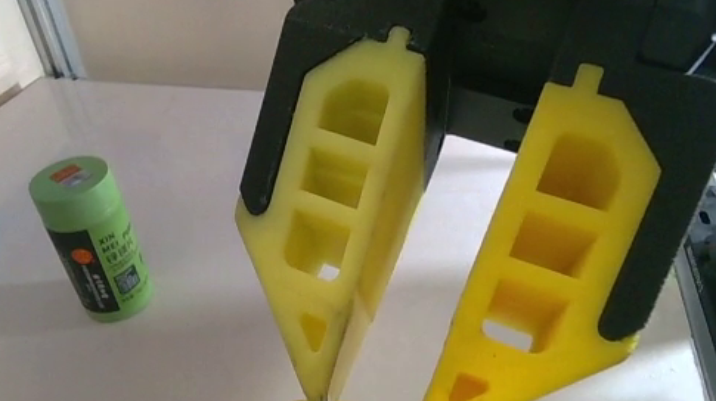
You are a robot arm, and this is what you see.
### Is the green cylinder @ 93,238 too wide to fit between gripper fingers that open to 3 cm? (yes/no)
yes

### Please say which way the green cylinder @ 93,238 must be moved horizontally for it to be centred in this photo.
right

